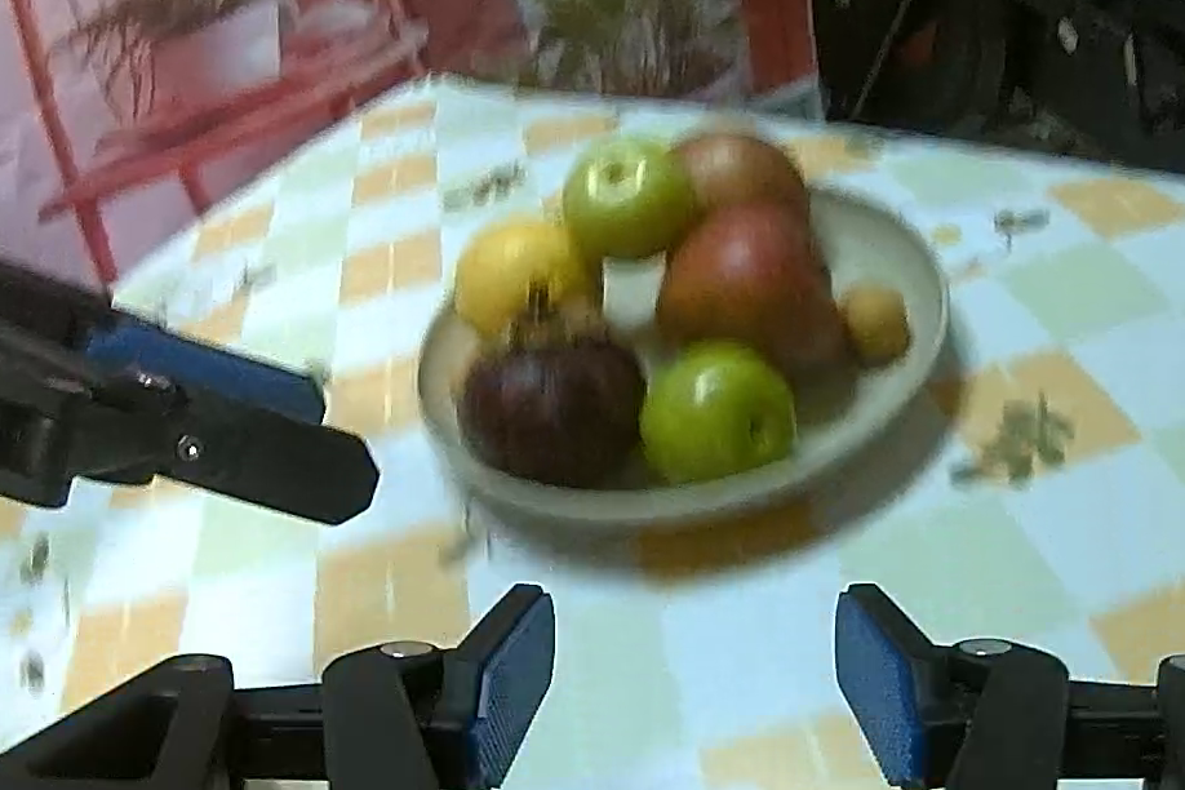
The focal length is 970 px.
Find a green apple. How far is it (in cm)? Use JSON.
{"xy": [719, 405], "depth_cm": 27.3}
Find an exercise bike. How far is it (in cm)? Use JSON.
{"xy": [970, 14], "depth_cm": 109.4}
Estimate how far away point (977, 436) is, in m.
0.301
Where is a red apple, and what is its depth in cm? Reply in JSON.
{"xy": [748, 278], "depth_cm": 29.6}
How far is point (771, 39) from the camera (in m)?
1.182
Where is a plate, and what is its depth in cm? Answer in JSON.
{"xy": [870, 242], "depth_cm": 37.0}
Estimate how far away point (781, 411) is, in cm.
27.8
